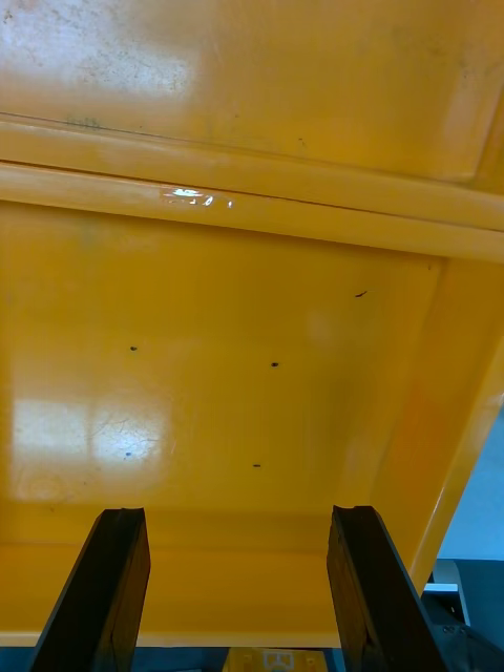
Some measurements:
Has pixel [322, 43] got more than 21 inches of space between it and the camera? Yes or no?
No

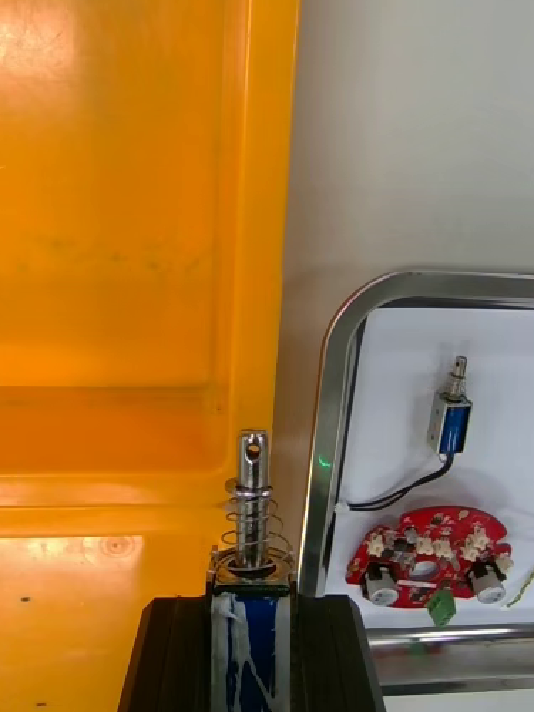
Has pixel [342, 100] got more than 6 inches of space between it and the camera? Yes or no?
Yes

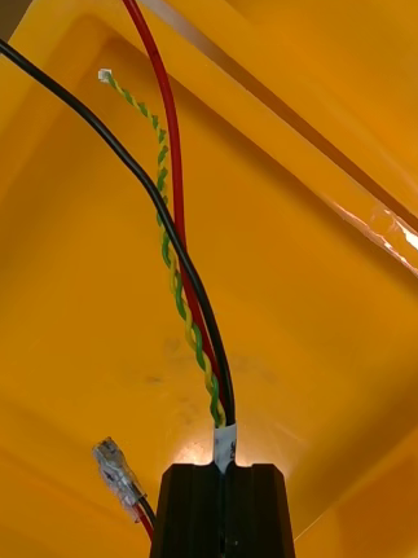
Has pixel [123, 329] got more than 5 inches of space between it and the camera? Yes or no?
Yes

